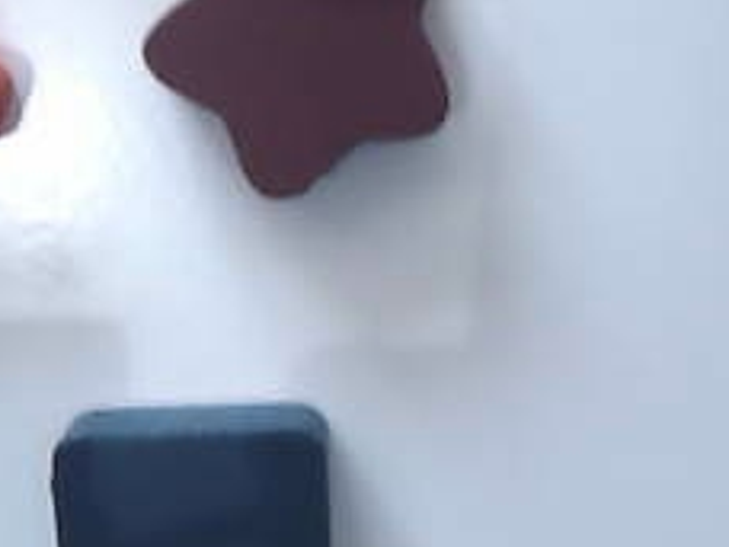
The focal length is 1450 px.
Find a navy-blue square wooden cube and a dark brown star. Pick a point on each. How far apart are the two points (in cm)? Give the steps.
Navy-blue square wooden cube: at (193, 513), depth ≈ 17.6 cm
Dark brown star: at (298, 43), depth ≈ 16.3 cm
Difference in the image plane ≈ 5.5 cm
Depth difference = 17.6 − 16.3 = 1.3 cm
Total distance = √(difference in the image plane² + depth difference²) = √(5.5² + 1.3²) = 5.7 cm
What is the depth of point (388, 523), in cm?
19.0
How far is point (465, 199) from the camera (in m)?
0.179
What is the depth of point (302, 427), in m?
0.175
